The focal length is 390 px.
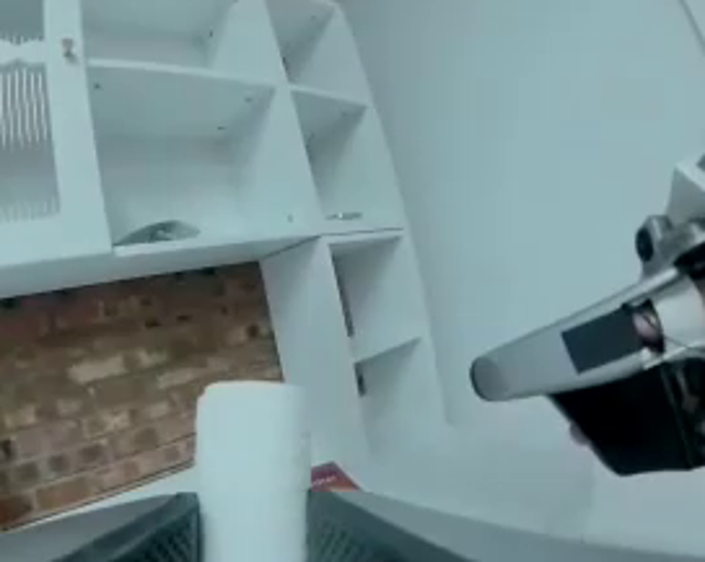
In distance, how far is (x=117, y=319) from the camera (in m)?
0.708

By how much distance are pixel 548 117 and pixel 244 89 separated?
30.71 inches

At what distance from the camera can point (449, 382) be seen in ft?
4.207

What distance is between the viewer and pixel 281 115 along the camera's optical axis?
75.7 cm

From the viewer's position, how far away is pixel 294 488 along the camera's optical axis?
0.328ft

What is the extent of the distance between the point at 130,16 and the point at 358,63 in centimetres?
57.9

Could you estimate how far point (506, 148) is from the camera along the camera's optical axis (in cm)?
108.4

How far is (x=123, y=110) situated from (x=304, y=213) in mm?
407

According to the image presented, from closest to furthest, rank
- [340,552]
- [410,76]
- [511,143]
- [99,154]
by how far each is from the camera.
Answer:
[340,552], [99,154], [511,143], [410,76]

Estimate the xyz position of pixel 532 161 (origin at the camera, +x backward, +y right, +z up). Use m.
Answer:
(-1.048, 0.492, 0.315)

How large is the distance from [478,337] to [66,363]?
1.109m

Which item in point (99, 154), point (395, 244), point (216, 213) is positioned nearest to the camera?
point (99, 154)

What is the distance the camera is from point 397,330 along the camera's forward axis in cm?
100.0

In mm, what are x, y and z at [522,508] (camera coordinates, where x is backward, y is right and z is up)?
(-572, 284, -349)

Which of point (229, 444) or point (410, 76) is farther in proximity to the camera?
point (410, 76)

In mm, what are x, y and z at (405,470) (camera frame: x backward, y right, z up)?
(-767, 121, -380)

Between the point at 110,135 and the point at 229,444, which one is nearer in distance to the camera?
the point at 229,444

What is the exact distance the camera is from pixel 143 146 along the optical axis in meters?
0.738

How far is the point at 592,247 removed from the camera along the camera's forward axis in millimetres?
984

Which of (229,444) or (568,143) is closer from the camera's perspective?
(229,444)

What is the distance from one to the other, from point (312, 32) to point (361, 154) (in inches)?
15.53

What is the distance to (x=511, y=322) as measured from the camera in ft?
3.739
